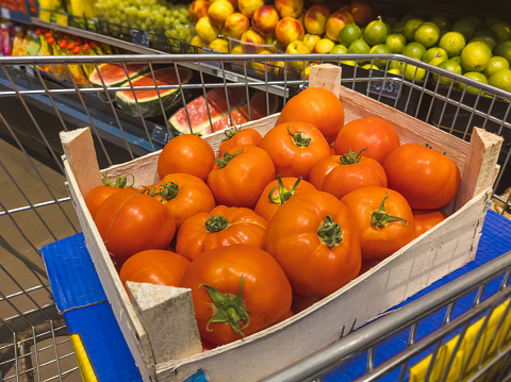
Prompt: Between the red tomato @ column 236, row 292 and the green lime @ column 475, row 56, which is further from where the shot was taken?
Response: Of the two, the green lime @ column 475, row 56 and the red tomato @ column 236, row 292, the farther is the green lime.

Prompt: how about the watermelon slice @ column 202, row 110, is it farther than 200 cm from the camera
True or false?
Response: false

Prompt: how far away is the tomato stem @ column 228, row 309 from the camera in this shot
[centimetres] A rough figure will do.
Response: The tomato stem @ column 228, row 309 appears at a camera distance of 44 cm.

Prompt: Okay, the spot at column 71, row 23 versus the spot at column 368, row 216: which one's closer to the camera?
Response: In the comparison between the spot at column 71, row 23 and the spot at column 368, row 216, the closer to the camera is the spot at column 368, row 216.

